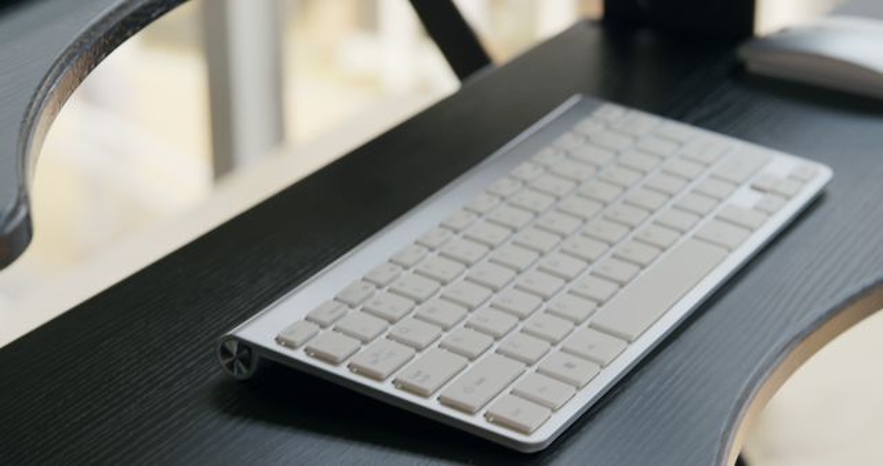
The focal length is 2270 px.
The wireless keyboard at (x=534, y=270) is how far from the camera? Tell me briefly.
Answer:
0.920 m or so.
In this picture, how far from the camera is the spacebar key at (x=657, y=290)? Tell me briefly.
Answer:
Looks like 0.914 m.
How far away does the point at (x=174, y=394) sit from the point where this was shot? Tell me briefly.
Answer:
Around 0.873 m.
